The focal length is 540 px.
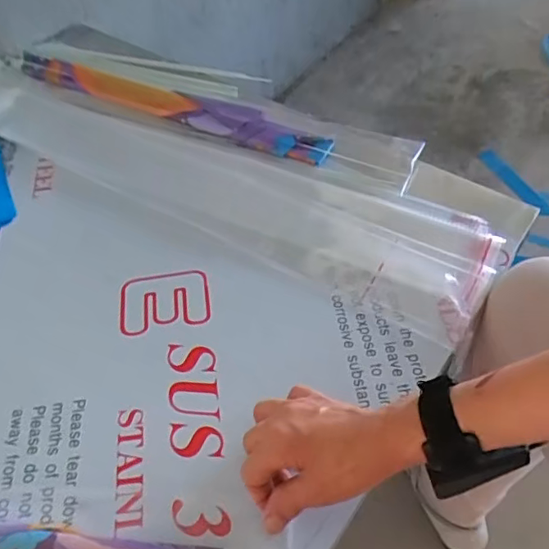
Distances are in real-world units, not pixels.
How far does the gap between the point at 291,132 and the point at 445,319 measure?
306 mm

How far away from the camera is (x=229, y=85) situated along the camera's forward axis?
30.54 inches

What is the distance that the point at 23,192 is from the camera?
2.209ft

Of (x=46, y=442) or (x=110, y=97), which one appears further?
(x=110, y=97)

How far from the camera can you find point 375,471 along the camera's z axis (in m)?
0.363

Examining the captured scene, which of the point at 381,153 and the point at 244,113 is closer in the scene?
the point at 381,153

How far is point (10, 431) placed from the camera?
1.603ft

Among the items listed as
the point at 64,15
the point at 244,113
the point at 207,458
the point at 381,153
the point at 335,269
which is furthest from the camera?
the point at 64,15

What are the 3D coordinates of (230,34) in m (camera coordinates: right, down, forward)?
(-0.101, -0.552, 1.243)

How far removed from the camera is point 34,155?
2.330 ft

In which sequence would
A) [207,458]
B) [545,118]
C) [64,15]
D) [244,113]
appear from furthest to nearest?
[545,118], [64,15], [244,113], [207,458]

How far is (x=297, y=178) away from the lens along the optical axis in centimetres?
64.3

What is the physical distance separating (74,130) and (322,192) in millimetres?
358

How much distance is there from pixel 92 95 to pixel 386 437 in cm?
64.0

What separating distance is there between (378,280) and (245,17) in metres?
0.913

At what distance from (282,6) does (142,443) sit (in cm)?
113.5

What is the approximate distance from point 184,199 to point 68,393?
0.258 meters

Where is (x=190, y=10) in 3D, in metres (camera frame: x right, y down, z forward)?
(-0.171, -0.539, 1.105)

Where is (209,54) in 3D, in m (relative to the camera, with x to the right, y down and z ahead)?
(-0.142, -0.480, 1.180)

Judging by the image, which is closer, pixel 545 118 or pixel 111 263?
pixel 111 263

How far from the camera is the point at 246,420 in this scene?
47.7cm

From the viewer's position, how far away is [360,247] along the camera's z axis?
579mm

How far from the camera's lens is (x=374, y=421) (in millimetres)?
373
